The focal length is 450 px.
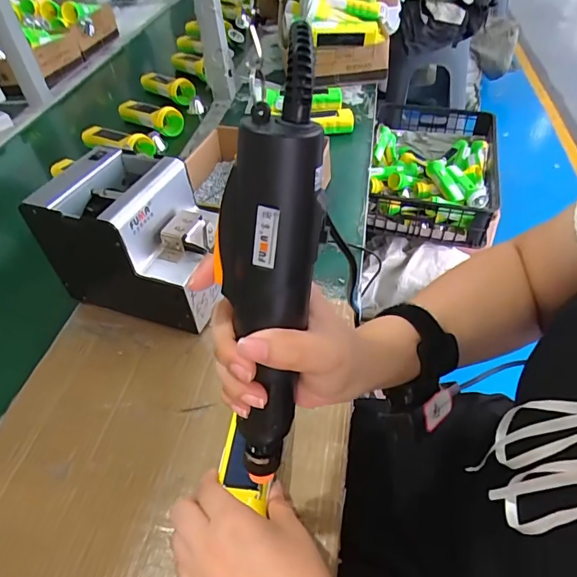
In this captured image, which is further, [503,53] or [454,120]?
[503,53]

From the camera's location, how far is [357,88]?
0.89 metres

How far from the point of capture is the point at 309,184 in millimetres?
200

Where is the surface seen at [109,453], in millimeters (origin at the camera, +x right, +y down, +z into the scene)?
(-164, 150, 414)

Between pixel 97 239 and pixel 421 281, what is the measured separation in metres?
1.11

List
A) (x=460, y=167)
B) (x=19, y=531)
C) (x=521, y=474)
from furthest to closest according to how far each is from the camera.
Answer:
(x=460, y=167) > (x=19, y=531) > (x=521, y=474)

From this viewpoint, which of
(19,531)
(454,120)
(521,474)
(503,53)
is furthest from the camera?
(503,53)

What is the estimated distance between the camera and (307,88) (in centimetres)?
18.5

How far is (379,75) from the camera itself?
2.981 ft

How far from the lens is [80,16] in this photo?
1156 millimetres

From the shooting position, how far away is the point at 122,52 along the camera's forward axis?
4.238 feet

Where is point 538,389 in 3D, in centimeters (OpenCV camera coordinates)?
(13.9, 5.6, 25.1)

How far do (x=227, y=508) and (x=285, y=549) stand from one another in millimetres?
46

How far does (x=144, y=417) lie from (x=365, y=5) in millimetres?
955

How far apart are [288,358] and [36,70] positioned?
1.05 meters

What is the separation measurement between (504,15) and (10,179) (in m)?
2.13

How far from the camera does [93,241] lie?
447mm

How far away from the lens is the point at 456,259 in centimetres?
139.3

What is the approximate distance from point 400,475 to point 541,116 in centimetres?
241.3

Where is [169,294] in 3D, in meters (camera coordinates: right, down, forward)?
(-0.122, 0.006, 0.464)

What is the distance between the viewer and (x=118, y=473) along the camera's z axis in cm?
40.0

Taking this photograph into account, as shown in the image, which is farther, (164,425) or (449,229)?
(449,229)

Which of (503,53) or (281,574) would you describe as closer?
(281,574)
